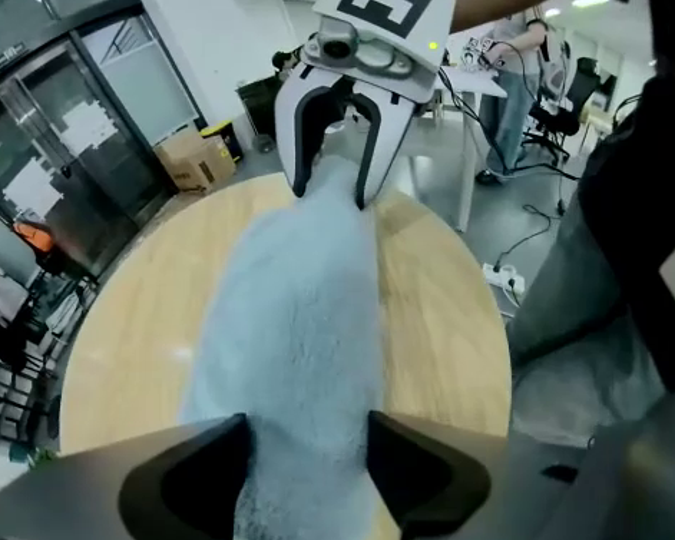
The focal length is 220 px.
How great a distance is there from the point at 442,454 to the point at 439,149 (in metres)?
1.282

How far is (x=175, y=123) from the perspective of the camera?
6.792 ft

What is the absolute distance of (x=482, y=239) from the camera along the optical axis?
1120mm

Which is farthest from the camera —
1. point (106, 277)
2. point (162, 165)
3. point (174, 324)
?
point (162, 165)

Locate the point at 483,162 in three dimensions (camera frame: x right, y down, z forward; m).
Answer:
(1.164, -0.877, 1.553)

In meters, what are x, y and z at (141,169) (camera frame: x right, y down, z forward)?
(-2.181, -1.287, 1.839)

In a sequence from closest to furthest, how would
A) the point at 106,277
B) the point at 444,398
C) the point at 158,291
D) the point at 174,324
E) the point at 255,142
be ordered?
the point at 444,398, the point at 174,324, the point at 158,291, the point at 106,277, the point at 255,142

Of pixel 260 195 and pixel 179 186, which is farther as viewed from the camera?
pixel 179 186

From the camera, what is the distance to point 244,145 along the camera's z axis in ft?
8.452

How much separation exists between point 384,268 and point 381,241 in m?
0.035

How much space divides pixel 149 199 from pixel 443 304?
3.104m

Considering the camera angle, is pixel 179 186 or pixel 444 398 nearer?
pixel 444 398

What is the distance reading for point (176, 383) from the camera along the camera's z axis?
14.3cm

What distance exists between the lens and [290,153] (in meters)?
0.178

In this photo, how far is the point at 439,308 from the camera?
0.533 feet

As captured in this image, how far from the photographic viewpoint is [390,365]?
13.9 cm

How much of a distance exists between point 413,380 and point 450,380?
26 mm

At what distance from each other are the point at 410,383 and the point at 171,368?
0.687ft

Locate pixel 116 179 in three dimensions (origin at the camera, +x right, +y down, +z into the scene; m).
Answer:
(-2.335, -1.137, 1.616)

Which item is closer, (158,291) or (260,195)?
(158,291)

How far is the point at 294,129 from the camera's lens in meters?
0.170

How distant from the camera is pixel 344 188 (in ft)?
0.662

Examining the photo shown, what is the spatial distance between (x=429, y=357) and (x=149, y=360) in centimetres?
26.6
